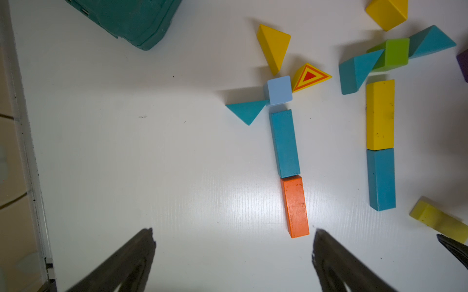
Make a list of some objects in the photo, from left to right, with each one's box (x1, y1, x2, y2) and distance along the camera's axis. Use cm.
green plastic case: [65, 0, 181, 50], 18.2 cm
blue triangular block: [226, 100, 269, 125], 21.3 cm
yellow triangular block: [257, 24, 291, 75], 20.3 cm
blue rectangular block: [263, 76, 292, 106], 21.0 cm
blue rectangular block: [270, 110, 300, 178], 23.1 cm
orange rectangular block: [281, 175, 309, 238], 24.3 cm
yellow triangular block: [292, 64, 332, 93], 20.9 cm
blue triangular block: [339, 49, 384, 95], 21.2 cm
yellow cube block: [365, 0, 408, 31], 20.9 cm
yellow rectangular block: [366, 80, 395, 150], 22.8 cm
blue rectangular block: [367, 148, 396, 211], 24.1 cm
green cube block: [367, 38, 410, 72], 20.5 cm

